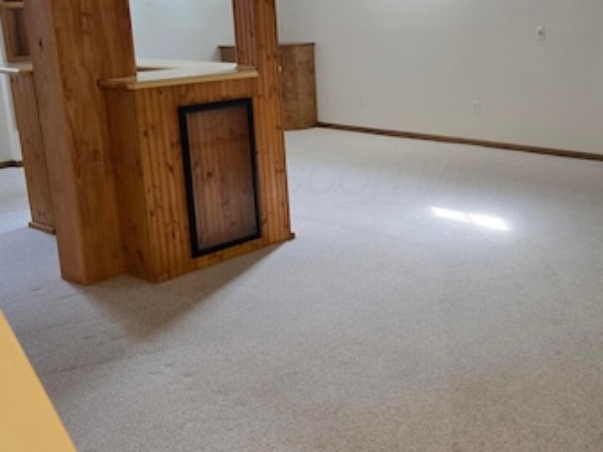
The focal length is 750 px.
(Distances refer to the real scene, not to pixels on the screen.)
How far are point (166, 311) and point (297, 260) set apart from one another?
87cm

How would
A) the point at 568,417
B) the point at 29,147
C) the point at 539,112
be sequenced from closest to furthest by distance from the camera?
1. the point at 568,417
2. the point at 29,147
3. the point at 539,112

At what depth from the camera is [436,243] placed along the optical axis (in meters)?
4.40

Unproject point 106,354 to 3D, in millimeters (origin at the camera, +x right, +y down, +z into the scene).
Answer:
(-811, 537, 3318)

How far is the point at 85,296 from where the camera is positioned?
13.1 feet

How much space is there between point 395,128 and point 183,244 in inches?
167

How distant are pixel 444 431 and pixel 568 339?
0.88m

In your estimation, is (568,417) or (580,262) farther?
(580,262)

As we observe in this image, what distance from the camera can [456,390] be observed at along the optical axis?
2.78 m

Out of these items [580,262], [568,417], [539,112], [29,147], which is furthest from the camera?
[539,112]

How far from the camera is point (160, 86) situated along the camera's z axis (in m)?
3.96

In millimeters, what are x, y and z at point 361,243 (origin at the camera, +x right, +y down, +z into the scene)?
(368, 101, 4504)

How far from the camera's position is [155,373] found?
3109 millimetres

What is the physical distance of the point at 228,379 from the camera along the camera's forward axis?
9.88 feet

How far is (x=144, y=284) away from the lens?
13.5 feet

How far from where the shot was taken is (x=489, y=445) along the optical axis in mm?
2432

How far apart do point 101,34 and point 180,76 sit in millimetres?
442

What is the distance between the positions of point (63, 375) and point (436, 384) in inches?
58.5

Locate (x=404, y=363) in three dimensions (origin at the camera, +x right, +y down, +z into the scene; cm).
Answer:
(42, 55, 301)

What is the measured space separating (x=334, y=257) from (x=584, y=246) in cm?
144

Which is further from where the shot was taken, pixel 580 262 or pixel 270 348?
pixel 580 262

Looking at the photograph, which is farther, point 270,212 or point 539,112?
point 539,112

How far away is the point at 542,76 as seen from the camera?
21.3 ft
